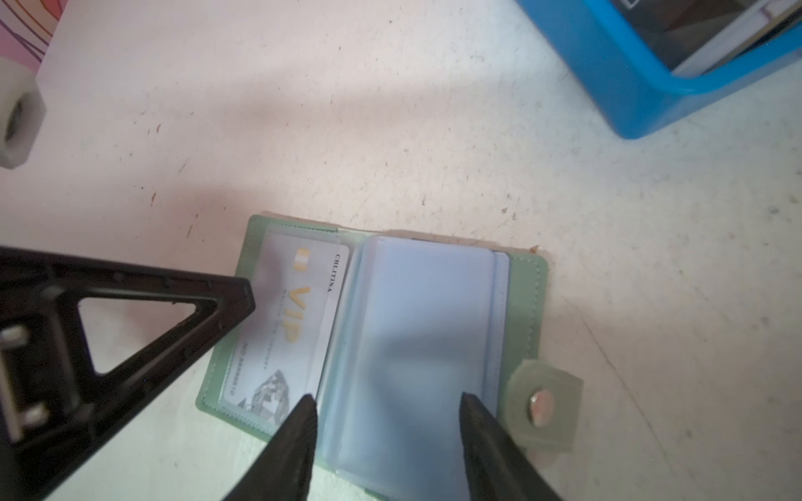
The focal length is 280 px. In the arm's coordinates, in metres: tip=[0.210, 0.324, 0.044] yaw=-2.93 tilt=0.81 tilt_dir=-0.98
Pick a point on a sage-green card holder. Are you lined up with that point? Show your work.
Sage-green card holder: pixel (412, 330)
Where the gripper would land, going straight down: (402, 395)
Offset right in the picture ≈ 0.005 m
Offset up in the picture ≈ 0.024 m
Picture right, in the arm's axes = (cos(yaw), sin(yaw)) = (cos(-2.93), sin(-2.93)) = (-0.978, -0.210)
Picture up, in the arm's axes = (-sin(yaw), cos(yaw)) = (0.210, -0.978)
Move = offset right × picture right + offset up × picture up = 0.005 × (-0.978, -0.210) + 0.024 × (0.210, -0.978) = (0.000, -0.025) m
Goal = tip + move = (0.210, 0.324) + (0.000, -0.025) = (0.210, 0.299) m
Distance to move = √(0.000² + (-0.025)²) = 0.025 m
Lined up (within 0.02 m)? 0.025 ≥ 0.02, so no
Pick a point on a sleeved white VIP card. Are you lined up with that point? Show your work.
Sleeved white VIP card: pixel (286, 320)
Where the gripper would land, going straight down: (402, 395)
Offset right in the picture ≈ -0.061 m
Offset up in the picture ≈ 0.030 m
Picture right, in the arm's axes = (cos(yaw), sin(yaw)) = (cos(-2.93), sin(-2.93)) = (-0.978, -0.210)
Picture up, in the arm's axes = (-sin(yaw), cos(yaw)) = (0.210, -0.978)
Move = offset right × picture right + offset up × picture up = -0.061 × (-0.978, -0.210) + 0.030 × (0.210, -0.978) = (0.066, -0.017) m
Goal = tip + move = (0.210, 0.324) + (0.066, -0.017) = (0.276, 0.307) m
Distance to move = √(0.066² + (-0.017)²) = 0.068 m
Lined up (within 0.02 m)? 0.068 ≥ 0.02, so no
